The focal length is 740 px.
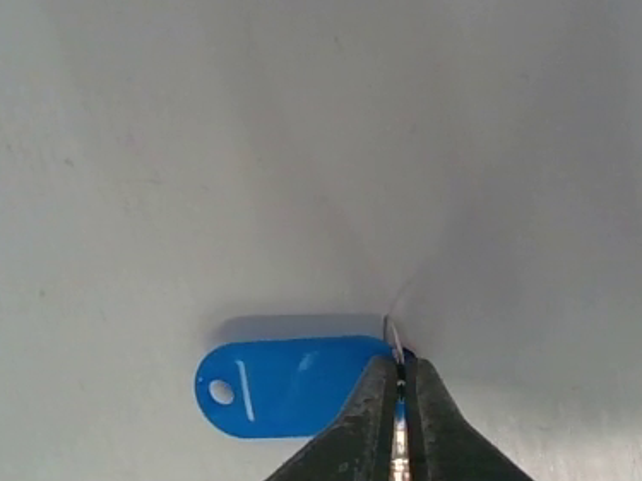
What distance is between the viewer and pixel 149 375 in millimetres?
178

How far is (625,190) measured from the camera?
0.435ft

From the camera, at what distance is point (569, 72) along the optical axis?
132 mm

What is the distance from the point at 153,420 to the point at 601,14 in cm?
13.3

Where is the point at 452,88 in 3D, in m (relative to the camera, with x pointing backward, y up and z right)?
(-0.140, 0.029, 0.025)

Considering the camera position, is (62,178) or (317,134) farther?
(62,178)

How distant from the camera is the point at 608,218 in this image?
134 mm

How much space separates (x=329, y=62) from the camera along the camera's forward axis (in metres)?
0.148

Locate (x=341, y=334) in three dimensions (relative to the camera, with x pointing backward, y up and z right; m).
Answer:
(-0.158, -0.020, 0.005)

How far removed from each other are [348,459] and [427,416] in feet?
0.061

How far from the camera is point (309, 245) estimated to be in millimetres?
157

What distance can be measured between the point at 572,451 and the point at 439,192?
60mm

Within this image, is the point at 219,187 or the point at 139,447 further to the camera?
the point at 139,447

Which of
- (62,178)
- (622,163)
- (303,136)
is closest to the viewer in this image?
(622,163)

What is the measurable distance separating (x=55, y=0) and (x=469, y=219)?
100mm

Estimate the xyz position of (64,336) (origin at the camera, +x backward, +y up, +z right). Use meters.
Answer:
(-0.184, -0.023, -0.061)

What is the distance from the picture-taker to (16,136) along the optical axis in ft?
0.580

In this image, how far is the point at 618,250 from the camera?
13.5cm

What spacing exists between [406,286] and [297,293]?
25 mm

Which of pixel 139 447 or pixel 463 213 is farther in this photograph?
pixel 139 447

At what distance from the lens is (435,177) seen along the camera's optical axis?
0.145 meters

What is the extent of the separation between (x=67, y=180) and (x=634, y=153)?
0.401ft

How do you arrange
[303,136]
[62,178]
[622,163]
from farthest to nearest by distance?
[62,178] > [303,136] > [622,163]
